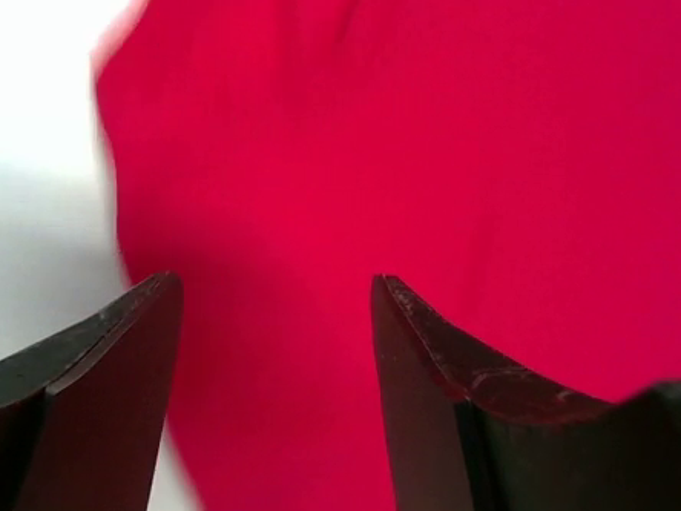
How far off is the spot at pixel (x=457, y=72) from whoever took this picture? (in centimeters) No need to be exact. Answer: Approx. 27 centimeters.
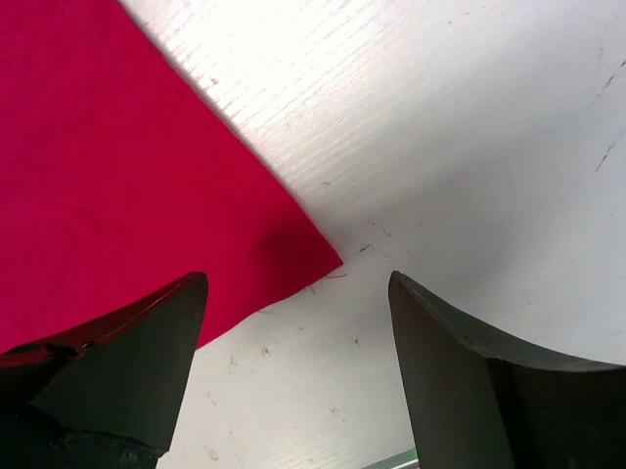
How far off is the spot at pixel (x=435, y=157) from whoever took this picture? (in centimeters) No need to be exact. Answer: Approx. 17 centimeters.
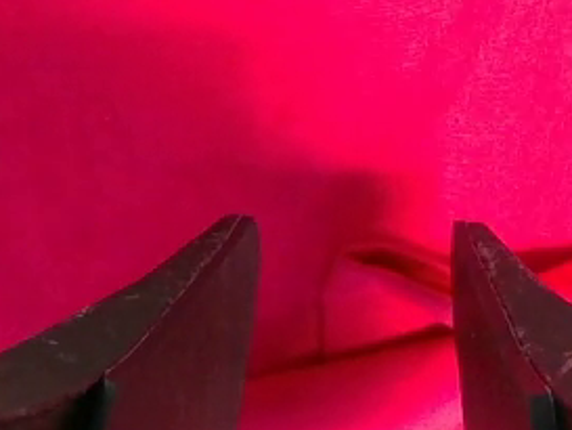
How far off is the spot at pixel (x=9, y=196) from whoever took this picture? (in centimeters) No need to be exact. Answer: Approx. 15 centimeters.
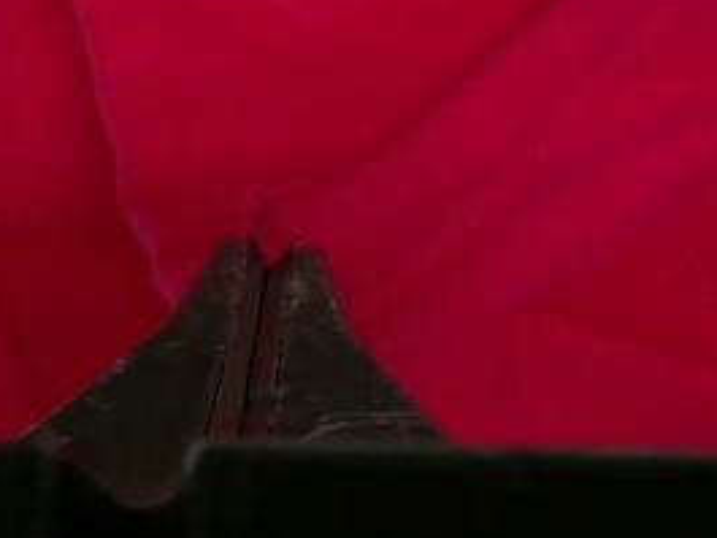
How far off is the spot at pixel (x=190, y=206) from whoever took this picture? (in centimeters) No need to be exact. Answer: Approx. 22 centimeters.
